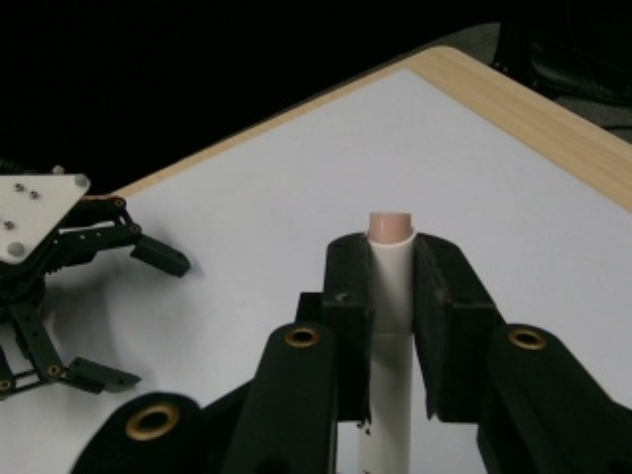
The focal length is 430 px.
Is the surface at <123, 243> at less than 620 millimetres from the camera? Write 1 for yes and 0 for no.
1

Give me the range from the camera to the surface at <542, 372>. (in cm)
6 centimetres

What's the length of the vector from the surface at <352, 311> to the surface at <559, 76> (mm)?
1758 millimetres

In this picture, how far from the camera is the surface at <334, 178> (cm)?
39 centimetres

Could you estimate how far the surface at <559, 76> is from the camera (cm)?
148 centimetres

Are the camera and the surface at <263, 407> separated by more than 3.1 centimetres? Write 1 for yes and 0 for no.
1

